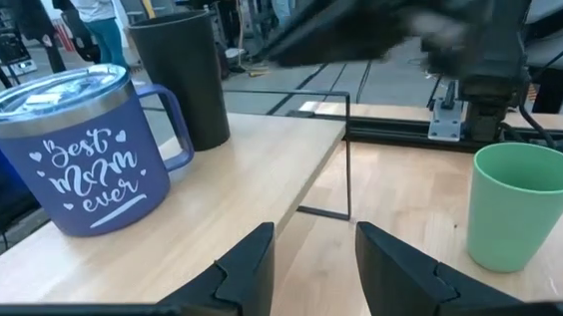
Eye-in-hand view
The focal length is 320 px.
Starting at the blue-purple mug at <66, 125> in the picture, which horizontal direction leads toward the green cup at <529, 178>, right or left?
right
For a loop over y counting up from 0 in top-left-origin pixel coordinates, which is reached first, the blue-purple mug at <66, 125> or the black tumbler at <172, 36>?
the black tumbler
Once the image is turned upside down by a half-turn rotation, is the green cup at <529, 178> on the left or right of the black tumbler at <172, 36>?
left
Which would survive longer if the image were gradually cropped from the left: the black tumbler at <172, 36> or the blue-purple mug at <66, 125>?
the black tumbler
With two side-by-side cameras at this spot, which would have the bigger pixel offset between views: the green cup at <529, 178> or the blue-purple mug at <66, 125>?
the blue-purple mug
